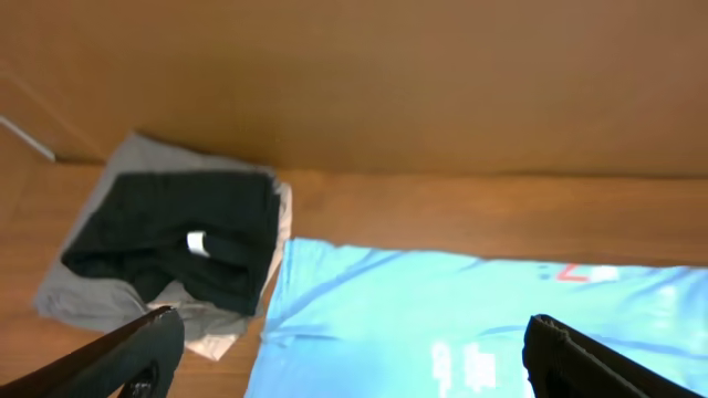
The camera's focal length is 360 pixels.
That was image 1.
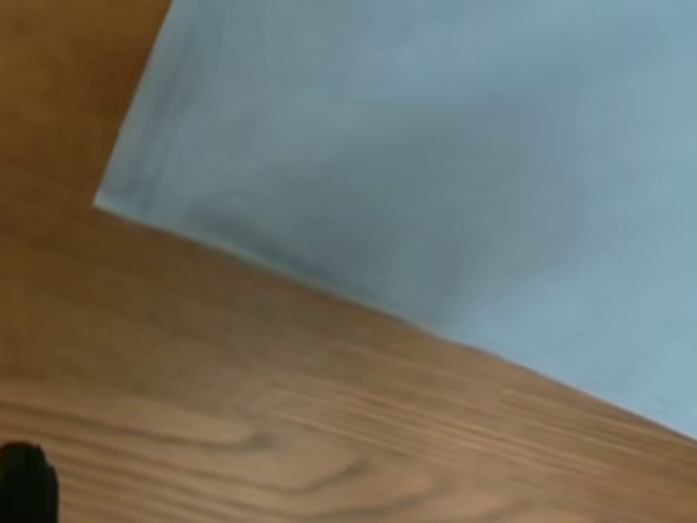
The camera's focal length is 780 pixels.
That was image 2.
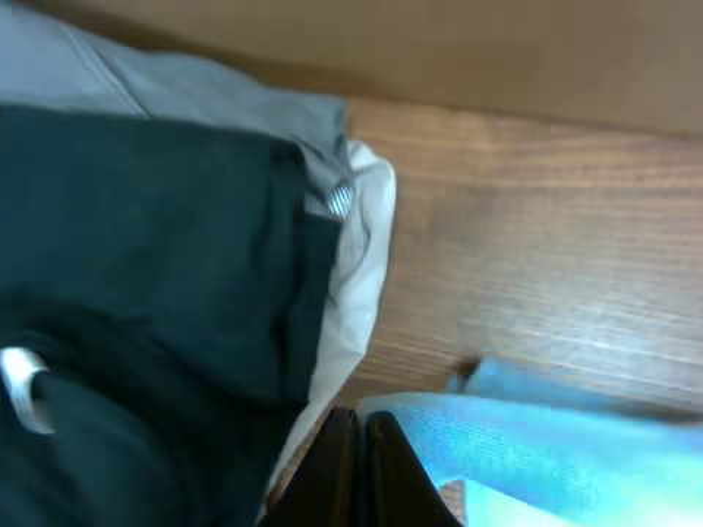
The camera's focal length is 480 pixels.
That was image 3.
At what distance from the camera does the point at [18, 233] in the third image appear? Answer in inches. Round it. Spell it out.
Seven inches
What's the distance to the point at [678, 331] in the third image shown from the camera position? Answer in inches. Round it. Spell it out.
Nine inches
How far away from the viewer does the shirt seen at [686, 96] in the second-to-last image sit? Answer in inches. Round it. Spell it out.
Nine inches
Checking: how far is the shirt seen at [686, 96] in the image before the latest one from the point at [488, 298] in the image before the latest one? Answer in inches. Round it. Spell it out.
Four inches
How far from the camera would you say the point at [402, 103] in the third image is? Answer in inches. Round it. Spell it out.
Eleven inches
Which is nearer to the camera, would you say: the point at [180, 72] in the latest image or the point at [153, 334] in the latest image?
The point at [153, 334] in the latest image
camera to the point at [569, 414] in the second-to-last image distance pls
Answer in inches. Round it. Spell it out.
Eleven inches
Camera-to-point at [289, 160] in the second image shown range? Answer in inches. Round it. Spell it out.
Ten inches
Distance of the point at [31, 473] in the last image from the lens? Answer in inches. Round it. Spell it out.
Seven inches
